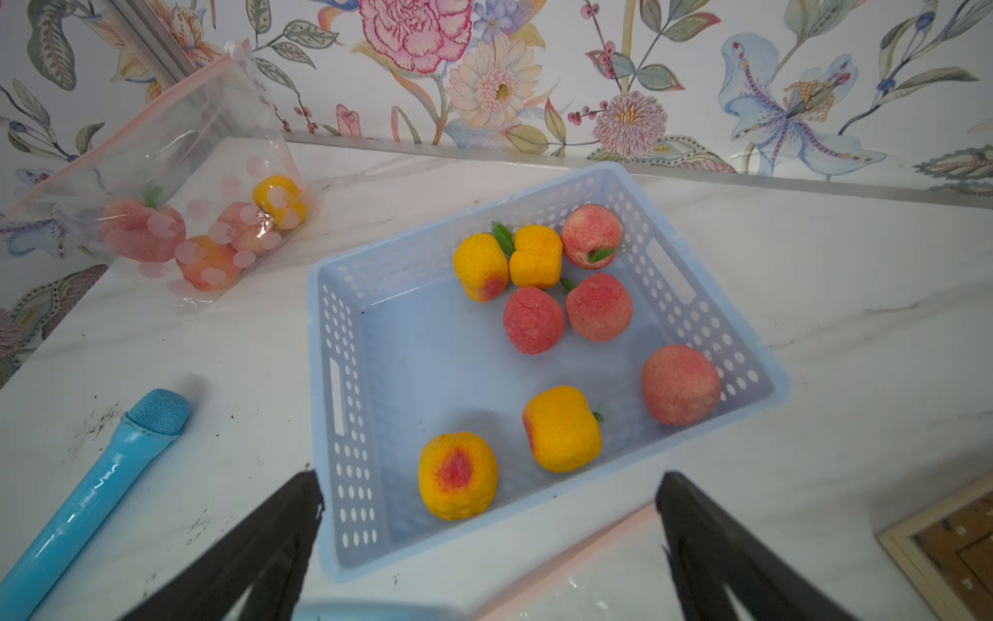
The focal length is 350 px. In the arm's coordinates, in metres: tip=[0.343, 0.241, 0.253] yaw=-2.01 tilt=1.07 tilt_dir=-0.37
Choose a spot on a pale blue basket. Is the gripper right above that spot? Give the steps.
Pale blue basket: at (329, 408)
Going straight down, the gripper lands at: (521, 534)
Offset right in the image ~ -0.149 m
Offset up in the image ~ 0.077 m
Image right, in the arm's axes = (cos(yaw), sin(yaw)) = (cos(-2.01), sin(-2.01)) = (-0.425, -0.905)
Image up, in the arm's axes = (-sin(yaw), cos(yaw)) = (0.905, -0.425)
Move = offset right * image right + offset up * image up = -0.149 * (-0.425, -0.905) + 0.077 * (0.905, -0.425) = (0.133, 0.102) m
Goal = tip + move = (0.343, 0.241) + (0.133, 0.102) = (0.476, 0.343) m
Distance to move = sqrt(0.133**2 + 0.102**2) = 0.168 m
Lined up (within 0.02 m)? 0.168 >= 0.02, so no
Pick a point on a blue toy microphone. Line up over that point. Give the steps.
Blue toy microphone: at (90, 493)
Going straight down, the gripper lands at: (521, 534)
Offset right in the image ~ -0.389 m
Offset up in the image ~ 0.025 m
Image right, in the arm's axes = (cos(yaw), sin(yaw)) = (cos(-2.01), sin(-2.01)) = (-0.425, -0.905)
Image up, in the arm's axes = (-sin(yaw), cos(yaw)) = (0.905, -0.425)
Move = offset right * image right + offset up * image up = -0.389 * (-0.425, -0.905) + 0.025 * (0.905, -0.425) = (0.188, 0.341) m
Goal = tip + move = (0.343, 0.241) + (0.188, 0.341) = (0.531, 0.582) m
Distance to move = sqrt(0.188**2 + 0.341**2) = 0.389 m
Lined up already (within 0.02 m)? 0.389 >= 0.02, so no
